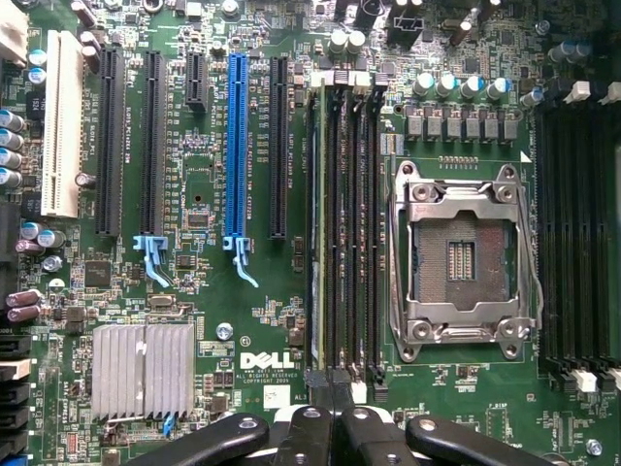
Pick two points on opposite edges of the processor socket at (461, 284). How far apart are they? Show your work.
Physical size: about 8.4 cm
Endpoints: (460, 181), (463, 342)
Apparent size = sqrt((463 - 460)^2 + (342 - 181)^2) = 161 px
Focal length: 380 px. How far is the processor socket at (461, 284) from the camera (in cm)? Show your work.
Distance from the camera = focal length * physical size / apparent size = 380 * 8.4 / 161 = 19.8 cm
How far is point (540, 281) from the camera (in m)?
0.21
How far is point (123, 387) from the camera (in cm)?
17.9
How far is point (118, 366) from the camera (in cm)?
18.0
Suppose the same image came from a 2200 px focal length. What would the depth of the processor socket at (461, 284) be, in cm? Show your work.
Distance from the camera = focal length * physical size / apparent size = 2200 * 8.4 / 161 = 114.8 cm
